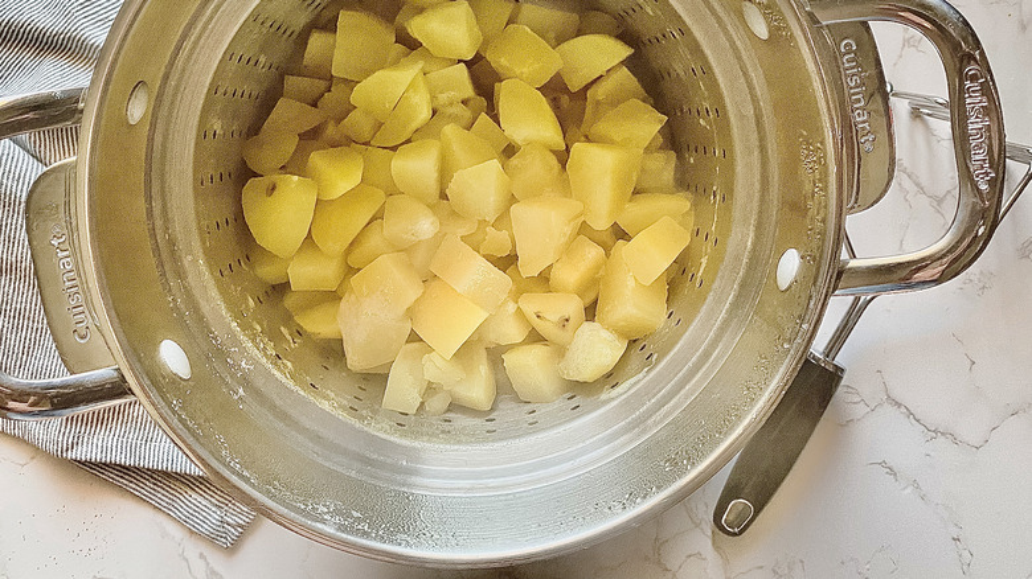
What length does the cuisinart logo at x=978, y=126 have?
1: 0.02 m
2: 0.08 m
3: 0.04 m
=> 3
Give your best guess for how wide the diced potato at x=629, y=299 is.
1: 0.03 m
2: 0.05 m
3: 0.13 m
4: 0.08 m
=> 1
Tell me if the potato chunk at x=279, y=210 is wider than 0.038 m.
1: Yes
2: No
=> 2
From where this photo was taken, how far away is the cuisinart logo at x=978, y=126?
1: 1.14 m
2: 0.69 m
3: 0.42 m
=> 3
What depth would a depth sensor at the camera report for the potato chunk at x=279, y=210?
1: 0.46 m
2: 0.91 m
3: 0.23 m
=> 1
